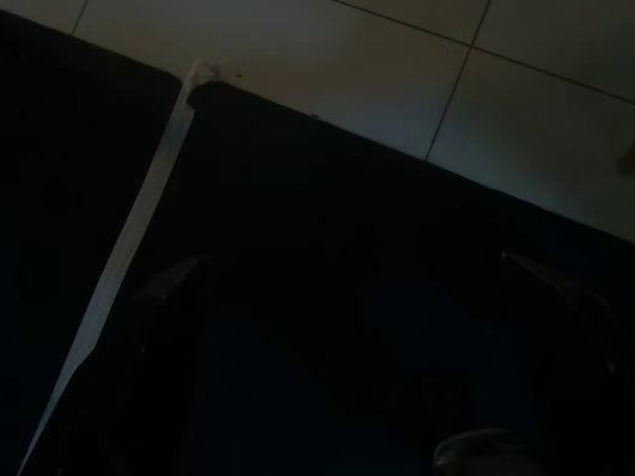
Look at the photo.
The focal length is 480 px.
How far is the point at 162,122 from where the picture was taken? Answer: About 355 millimeters.
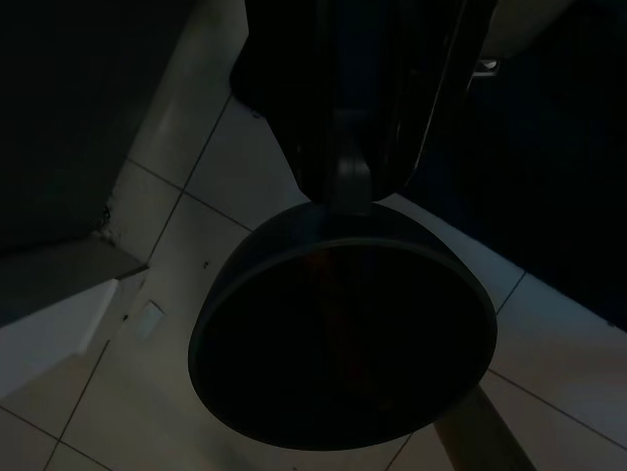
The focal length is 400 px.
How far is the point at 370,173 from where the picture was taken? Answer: About 80 millimeters.
